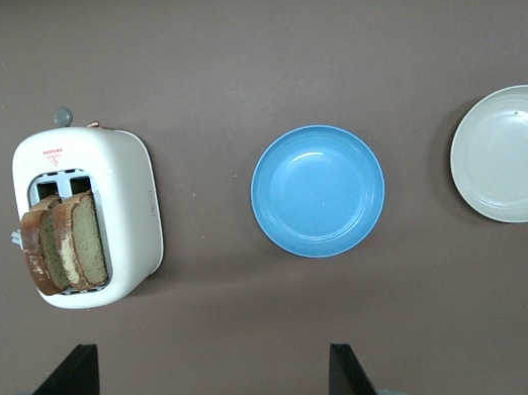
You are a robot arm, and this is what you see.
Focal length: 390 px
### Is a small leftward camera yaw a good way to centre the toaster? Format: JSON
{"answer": "yes"}

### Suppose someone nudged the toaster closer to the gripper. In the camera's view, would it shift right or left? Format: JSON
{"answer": "right"}

